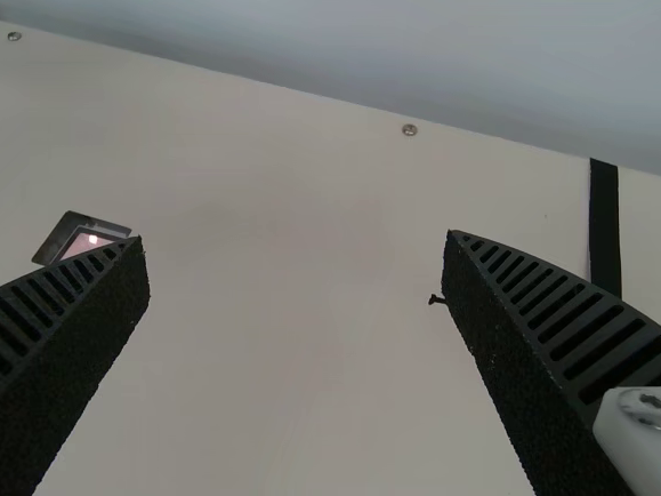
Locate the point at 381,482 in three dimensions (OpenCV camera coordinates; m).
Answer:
(0.032, 0.146, 0.277)

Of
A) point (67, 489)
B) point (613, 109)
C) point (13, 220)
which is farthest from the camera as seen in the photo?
point (613, 109)

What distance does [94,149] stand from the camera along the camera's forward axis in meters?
0.407

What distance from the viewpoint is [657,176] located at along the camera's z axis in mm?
408

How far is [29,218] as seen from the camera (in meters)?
0.367

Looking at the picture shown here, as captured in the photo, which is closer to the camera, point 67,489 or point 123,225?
point 67,489

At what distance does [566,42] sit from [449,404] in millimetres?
311

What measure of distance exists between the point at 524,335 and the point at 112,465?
28.7 centimetres

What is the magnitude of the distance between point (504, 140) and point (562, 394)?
1.308 feet

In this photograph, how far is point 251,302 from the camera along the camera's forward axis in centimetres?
33.6

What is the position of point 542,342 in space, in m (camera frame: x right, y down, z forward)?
(0.039, 0.017, 0.082)

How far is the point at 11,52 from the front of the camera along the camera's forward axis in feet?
1.548

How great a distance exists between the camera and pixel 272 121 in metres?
0.430

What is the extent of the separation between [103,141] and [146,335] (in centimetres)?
20.3

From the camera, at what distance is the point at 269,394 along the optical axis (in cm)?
30.2

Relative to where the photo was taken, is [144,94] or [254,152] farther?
[144,94]

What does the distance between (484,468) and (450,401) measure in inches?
1.74

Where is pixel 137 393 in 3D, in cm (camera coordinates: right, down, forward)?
(-13.1, 9.9, 29.9)

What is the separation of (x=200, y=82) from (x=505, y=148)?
0.308 m

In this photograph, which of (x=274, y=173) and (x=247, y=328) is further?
(x=274, y=173)

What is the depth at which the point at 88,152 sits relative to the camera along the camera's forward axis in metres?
0.404

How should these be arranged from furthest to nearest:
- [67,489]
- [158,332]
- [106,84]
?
[106,84] → [158,332] → [67,489]

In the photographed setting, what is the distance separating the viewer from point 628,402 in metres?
0.061
